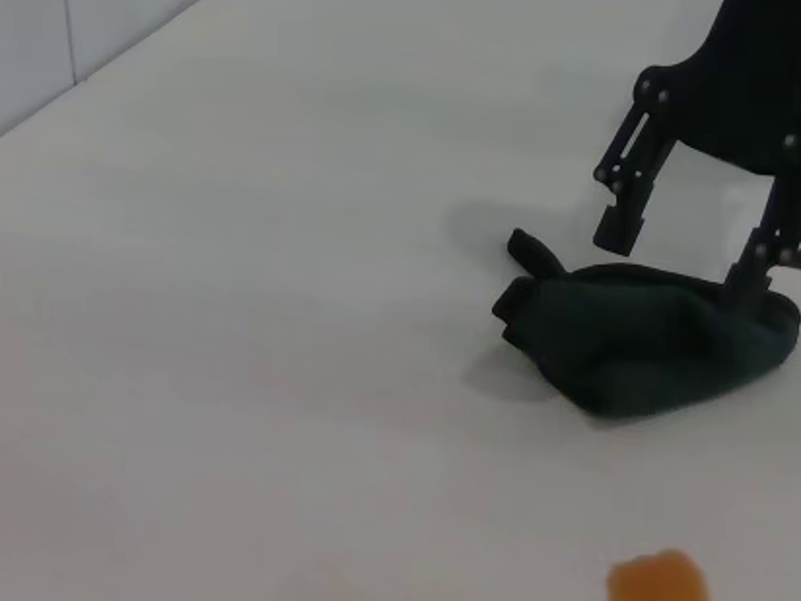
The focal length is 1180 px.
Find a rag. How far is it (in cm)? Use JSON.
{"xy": [640, 339], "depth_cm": 48.6}
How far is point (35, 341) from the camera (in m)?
0.512
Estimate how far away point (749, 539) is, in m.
0.429
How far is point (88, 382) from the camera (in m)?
0.489
